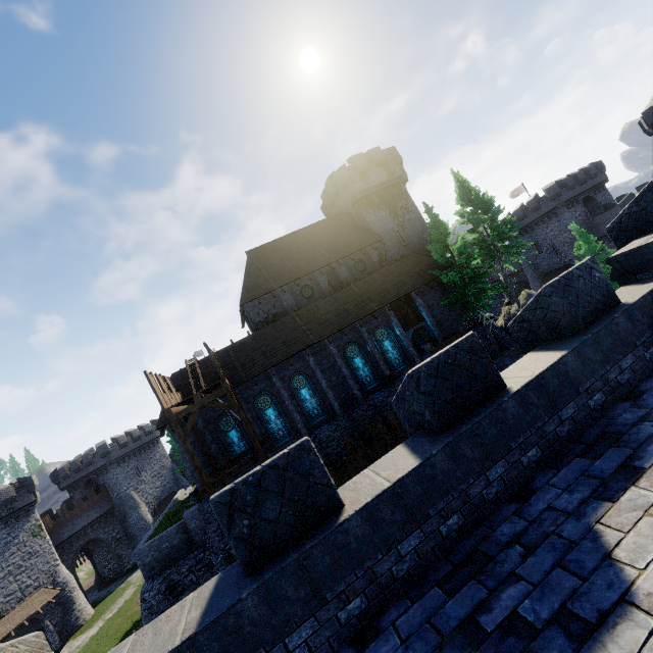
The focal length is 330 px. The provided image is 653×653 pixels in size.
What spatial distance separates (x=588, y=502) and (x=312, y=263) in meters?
28.4

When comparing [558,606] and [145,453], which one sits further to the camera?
[145,453]

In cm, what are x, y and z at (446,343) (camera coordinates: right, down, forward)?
(923, 130, 2514)

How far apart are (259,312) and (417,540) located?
25.9 metres

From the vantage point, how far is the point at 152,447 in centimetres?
5444

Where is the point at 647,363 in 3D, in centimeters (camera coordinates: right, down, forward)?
(524, 61, 534)

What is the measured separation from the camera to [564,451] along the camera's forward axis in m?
4.61

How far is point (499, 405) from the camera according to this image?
15.0 feet

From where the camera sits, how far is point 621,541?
3.03 m

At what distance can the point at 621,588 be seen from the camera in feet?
8.79

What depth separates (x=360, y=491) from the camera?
168 inches

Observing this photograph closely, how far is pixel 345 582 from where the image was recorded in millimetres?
3686

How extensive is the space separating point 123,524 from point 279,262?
45.6m

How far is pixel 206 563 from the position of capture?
2011 cm

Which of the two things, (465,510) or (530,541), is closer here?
(530,541)

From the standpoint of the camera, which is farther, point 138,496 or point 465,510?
point 138,496

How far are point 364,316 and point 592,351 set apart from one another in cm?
2184

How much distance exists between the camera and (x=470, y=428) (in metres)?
4.40

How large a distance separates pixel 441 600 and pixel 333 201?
121ft

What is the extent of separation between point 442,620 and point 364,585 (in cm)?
87

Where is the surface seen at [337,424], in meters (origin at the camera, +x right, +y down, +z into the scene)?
(0.81, 7.45, 24.70)

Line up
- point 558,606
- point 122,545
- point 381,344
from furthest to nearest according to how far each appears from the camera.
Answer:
point 122,545 → point 381,344 → point 558,606

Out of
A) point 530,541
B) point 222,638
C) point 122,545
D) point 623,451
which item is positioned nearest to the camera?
point 222,638
